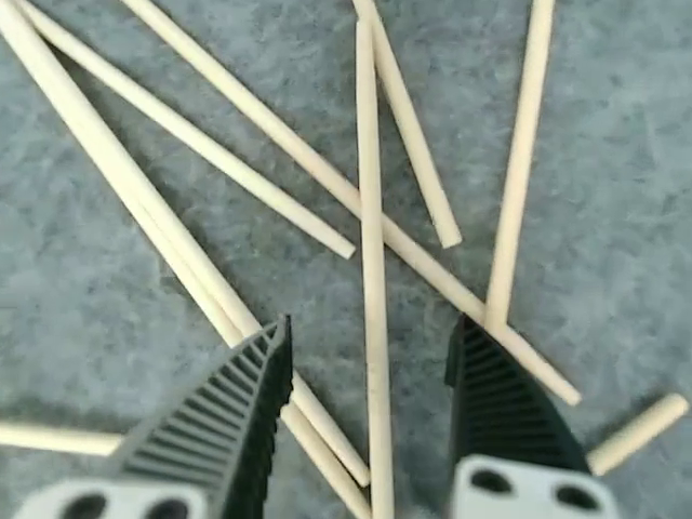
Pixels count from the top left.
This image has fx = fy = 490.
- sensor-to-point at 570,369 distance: 147 mm.
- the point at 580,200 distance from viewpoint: 151 mm.
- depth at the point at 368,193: 146 mm.
